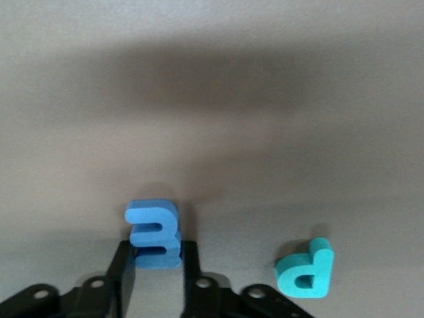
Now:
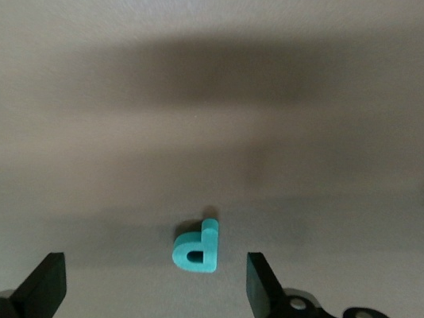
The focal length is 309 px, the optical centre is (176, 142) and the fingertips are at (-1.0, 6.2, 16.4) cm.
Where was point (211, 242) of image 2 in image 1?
[325, 265]
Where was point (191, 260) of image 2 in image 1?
[299, 285]
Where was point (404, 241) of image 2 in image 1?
out of view
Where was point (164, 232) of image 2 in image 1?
[264, 255]
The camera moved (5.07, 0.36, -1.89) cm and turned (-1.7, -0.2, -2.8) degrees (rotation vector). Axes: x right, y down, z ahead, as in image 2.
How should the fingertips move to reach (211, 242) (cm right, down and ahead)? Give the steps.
In image 1: (325, 265)
Lens distortion: small
Without the rotation = (325, 265) rotated by (1.7, 0.2, 2.8) degrees = (319, 262)
Shift in x = 319 - 211 = 108 px
Pixels from centre = 319 - 176 = 143 px
Depth = (focal length * move right - pixels from centre * move ahead) / shift = (309 * 5.07 - 143 * (-1.89)) / 108 = (1566.63 - (-270.27)) / 108 = 1836.9 / 108 = 17.0 cm
Right of the camera = (x - centre x) * depth / focal length = (211 - 176) * 17.0 / 309 = 1.9 cm
Down from the camera = (y - centre y) * depth / focal length = (242 - 142) * 17.0 / 309 = 5.5 cm
From the fingertips = (right, down, depth) - fingertips = (1.9, 5.5, 17.0) - (-1.0, 6.2, 16.4) = (2.9, -0.7, 0.6) cm
Is that point where the fingertips would close? maybe
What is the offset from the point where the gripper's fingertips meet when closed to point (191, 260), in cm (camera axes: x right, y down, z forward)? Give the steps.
In image 1: (299, 285)
Lens distortion: small
Without the rotation = (299, 285) rotated by (1.7, 0.2, 2.8) degrees = (292, 280)
Shift in x = 292 - 191 = 101 px
Pixels from centre = 292 - 176 = 116 px
Depth = (focal length * move right - pixels from centre * move ahead) / shift = (309 * 5.07 - 116 * (-1.89)) / 101 = (1566.63 - (-219.24)) / 101 = 1785.87 / 101 = 17.7 cm
Right of the camera = (x - centre x) * depth / focal length = (191 - 176) * 17.7 / 309 = 0.9 cm
Down from the camera = (y - centre y) * depth / focal length = (260 - 142) * 17.7 / 309 = 6.8 cm
From the fingertips = (right, down, depth) - fingertips = (0.9, 6.8, 17.7) - (-1.0, 6.2, 16.4) = (1.9, 0.6, 1.3) cm
Is that point where the fingertips would close? maybe
